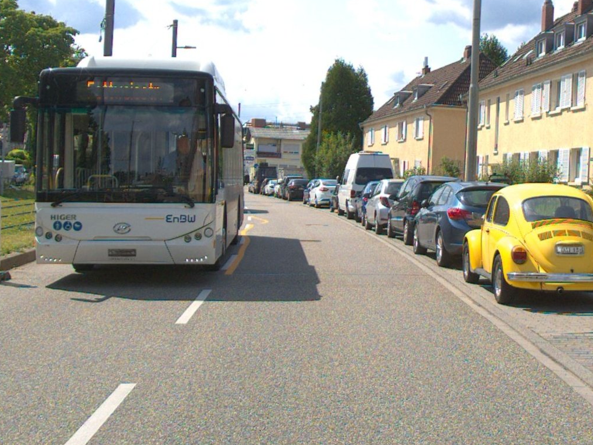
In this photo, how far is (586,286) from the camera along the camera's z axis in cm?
1118

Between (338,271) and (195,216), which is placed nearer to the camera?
(195,216)

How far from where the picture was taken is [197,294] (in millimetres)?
12873

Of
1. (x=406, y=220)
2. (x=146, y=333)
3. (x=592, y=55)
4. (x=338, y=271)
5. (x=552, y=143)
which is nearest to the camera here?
(x=146, y=333)

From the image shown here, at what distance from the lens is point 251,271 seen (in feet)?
52.7

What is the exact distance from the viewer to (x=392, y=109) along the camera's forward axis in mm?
77467

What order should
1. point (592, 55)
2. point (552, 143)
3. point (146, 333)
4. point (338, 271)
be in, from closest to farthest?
1. point (146, 333)
2. point (338, 271)
3. point (592, 55)
4. point (552, 143)

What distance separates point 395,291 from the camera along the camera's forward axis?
13341 millimetres

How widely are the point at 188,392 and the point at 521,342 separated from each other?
351 cm

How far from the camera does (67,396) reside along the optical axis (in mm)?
6921

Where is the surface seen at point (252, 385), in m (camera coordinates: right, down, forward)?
(-0.32, 1.17, 7.23)

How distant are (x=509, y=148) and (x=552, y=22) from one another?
30.6 ft

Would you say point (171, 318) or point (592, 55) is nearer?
point (171, 318)

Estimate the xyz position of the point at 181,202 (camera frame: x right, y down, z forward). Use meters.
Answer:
(-1.66, -0.28, 13.90)

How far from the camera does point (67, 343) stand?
30.2 feet

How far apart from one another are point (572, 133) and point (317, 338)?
30761 millimetres

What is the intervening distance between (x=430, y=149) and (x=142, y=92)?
5043 cm

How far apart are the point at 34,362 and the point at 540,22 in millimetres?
47721

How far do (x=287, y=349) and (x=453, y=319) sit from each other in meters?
2.55

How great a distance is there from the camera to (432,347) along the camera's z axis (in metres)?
8.97

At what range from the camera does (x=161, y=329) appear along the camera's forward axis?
10093mm

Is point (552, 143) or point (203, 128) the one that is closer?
point (203, 128)

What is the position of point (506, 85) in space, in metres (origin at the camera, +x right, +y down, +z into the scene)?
(10.58, -6.56, 46.78)
